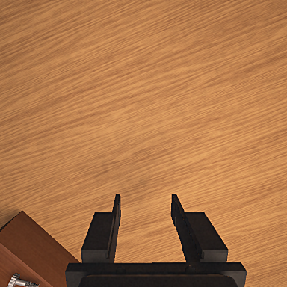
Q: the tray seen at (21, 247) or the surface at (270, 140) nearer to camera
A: the tray seen at (21, 247)
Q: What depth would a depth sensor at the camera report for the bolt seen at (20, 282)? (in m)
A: 0.204m
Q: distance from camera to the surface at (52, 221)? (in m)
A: 0.202m
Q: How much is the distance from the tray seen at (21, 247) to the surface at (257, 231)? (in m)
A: 0.271m
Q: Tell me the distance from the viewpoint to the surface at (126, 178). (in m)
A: 0.196m
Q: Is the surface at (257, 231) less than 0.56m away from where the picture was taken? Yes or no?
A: yes
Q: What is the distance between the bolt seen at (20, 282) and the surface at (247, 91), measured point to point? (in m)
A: 0.342m
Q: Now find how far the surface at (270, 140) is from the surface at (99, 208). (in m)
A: 0.206m
